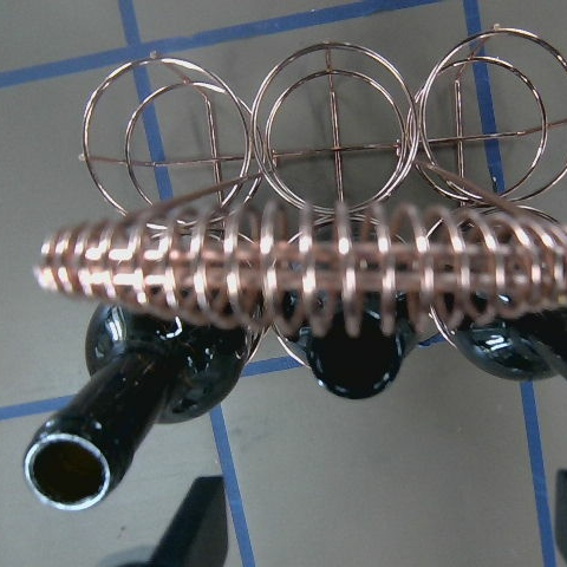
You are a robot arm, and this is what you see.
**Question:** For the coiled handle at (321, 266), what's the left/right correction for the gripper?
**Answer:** About 1.8 centimeters to the left.

